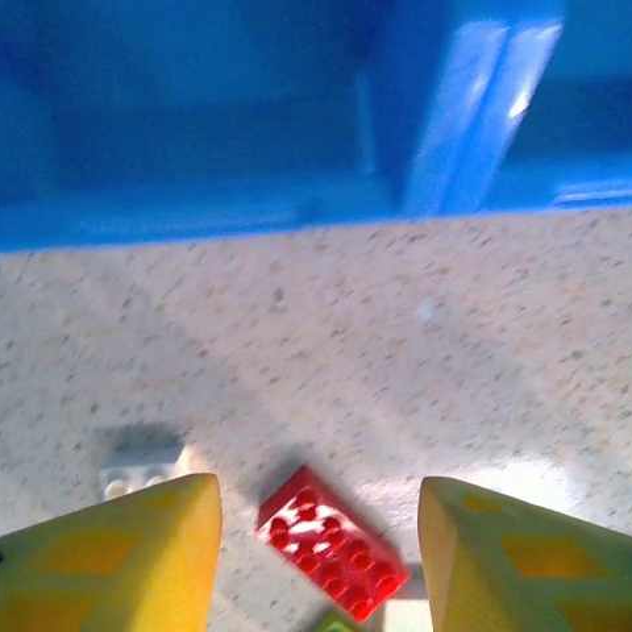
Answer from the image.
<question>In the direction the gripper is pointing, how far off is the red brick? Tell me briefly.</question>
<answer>Approx. 8.0 centimeters.</answer>
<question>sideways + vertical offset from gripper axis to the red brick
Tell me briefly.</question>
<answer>The offset is 0.5 centimeters right and 11.0 centimeters down.</answer>
